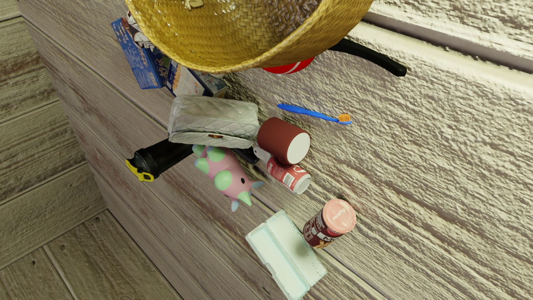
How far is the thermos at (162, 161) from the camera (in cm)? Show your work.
Opposite edges: (139, 180), (191, 144)
Real size across the line of sight ≈ 18.5 cm
Size in the image = √((191 − 139)² + (180 − 144)²) = 63 px
Focal length ≈ 380 px
Distance from the camera = focal length × real size / size in the image = 380 × 18.5 / 63 = 111.6 cm
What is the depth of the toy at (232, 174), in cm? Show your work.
Opposite edges: (192, 146), (251, 204)
Real size across the line of sight ≈ 22.0 cm
Size in the image = √((251 − 192)² + (204 − 146)²) = 83 px
Distance from the camera = focal length × real size / size in the image = 380 × 22.0 / 83 = 100.7 cm
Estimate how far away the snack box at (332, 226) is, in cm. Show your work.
Opposite edges: (309, 245), (350, 205)
Real size across the line of sight ≈ 12.0 cm
Size in the image = √((350 − 309)² + (245 − 205)²) = 57 px
Distance from the camera = focal length × real size / size in the image = 380 × 12.0 / 57 = 80.0 cm
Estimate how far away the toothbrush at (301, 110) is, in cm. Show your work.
Opposite edges: (277, 107), (350, 118)
Real size across the line of sight ≈ 13.8 cm
Size in the image = √((350 − 277)² + (118 − 107)²) = 74 px
Distance from the camera = focal length × real size / size in the image = 380 × 13.8 / 74 = 70.9 cm
